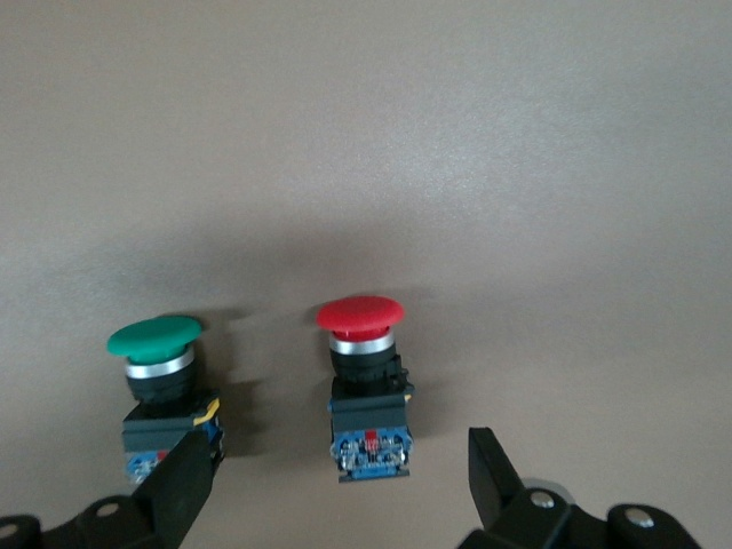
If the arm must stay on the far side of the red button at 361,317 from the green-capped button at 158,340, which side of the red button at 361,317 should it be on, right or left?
Right
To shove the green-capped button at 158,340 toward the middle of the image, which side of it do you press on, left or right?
Left
